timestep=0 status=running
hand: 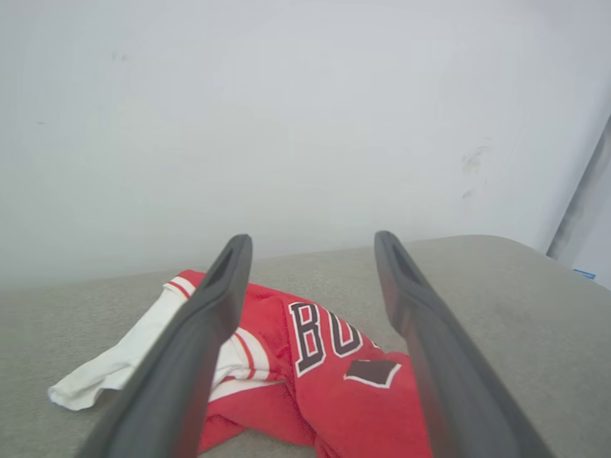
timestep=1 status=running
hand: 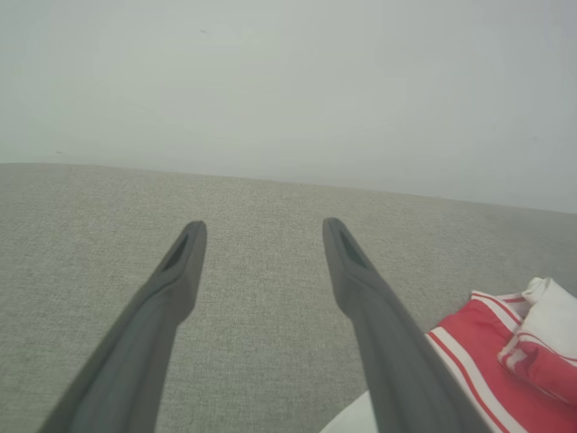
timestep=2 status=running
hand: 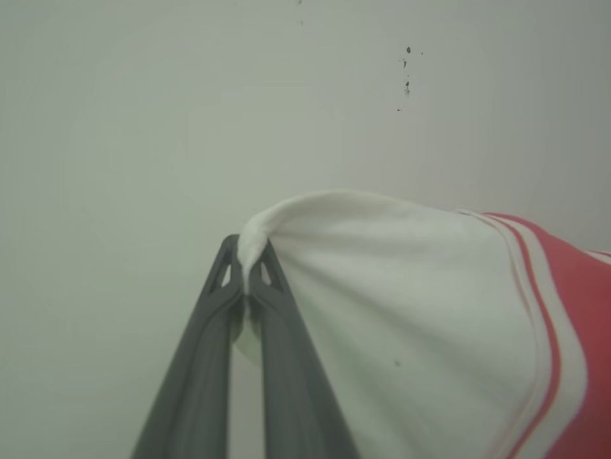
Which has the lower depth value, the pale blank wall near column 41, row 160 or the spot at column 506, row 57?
The pale blank wall near column 41, row 160.
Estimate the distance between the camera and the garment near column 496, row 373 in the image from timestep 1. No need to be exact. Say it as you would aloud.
Twenty centimetres.
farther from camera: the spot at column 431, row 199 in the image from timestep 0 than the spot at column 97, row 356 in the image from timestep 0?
Yes.
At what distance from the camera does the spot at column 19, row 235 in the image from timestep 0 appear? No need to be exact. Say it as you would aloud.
Forty-eight centimetres.
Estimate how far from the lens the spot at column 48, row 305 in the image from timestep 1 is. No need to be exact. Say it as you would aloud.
Nineteen centimetres.
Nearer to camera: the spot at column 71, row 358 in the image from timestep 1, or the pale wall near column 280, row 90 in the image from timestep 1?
The spot at column 71, row 358 in the image from timestep 1.
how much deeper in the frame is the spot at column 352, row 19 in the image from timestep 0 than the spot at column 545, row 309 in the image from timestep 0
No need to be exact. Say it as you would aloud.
Twelve centimetres.
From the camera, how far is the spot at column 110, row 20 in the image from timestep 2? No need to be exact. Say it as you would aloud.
Twenty-four centimetres.
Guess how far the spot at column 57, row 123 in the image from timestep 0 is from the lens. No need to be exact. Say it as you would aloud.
Forty-four centimetres.
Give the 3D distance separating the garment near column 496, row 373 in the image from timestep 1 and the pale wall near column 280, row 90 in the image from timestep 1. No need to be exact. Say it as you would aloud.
Forty-six centimetres.
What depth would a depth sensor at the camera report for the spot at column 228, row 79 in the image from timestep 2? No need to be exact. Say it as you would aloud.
Twenty-seven centimetres.
